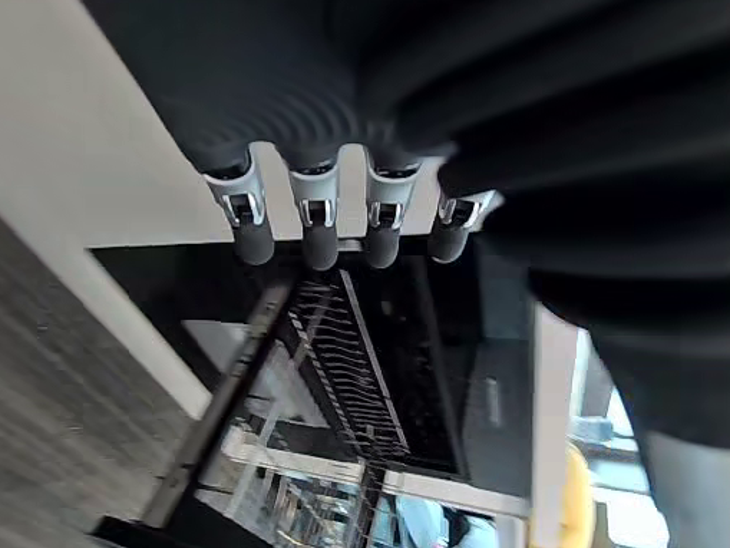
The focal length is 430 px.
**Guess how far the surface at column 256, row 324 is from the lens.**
approximately 514 mm

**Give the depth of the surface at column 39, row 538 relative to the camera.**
approximately 768 mm

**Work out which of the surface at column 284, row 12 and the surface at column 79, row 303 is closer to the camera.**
the surface at column 284, row 12

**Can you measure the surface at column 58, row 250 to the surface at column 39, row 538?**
approximately 505 mm

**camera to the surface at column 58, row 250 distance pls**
approximately 769 mm

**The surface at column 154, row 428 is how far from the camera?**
approximately 968 mm

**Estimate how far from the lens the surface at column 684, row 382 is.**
approximately 108 mm

